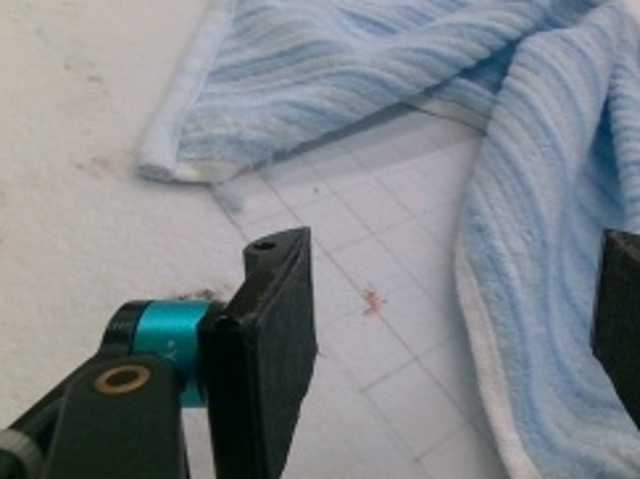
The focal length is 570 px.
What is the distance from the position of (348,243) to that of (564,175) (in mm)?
86

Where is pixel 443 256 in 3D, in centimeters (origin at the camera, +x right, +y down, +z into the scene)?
(4.4, 0.6, 19.8)

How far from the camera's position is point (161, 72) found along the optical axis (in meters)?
0.255

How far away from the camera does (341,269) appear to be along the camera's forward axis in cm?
18.8

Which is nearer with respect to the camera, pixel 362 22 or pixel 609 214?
pixel 609 214

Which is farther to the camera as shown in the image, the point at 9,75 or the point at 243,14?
the point at 243,14

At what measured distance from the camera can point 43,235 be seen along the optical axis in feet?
0.605

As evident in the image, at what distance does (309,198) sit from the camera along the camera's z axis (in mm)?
210

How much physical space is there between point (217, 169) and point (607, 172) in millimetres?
159

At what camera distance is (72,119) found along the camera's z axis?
22.5cm

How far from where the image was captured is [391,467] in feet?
0.471

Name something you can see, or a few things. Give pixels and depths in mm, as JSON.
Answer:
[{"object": "crumpled blue striped towel", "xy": [580, 114], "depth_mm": 218}, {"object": "white gridded worktop", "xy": [1, 127], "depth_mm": 217}]

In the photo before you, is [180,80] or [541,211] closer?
[541,211]

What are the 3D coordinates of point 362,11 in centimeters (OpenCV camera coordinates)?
(2.4, -12.5, 31.2)

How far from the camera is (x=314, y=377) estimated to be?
15.9 cm

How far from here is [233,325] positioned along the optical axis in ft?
0.243

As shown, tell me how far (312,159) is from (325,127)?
1.7cm

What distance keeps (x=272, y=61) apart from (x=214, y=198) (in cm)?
9.3
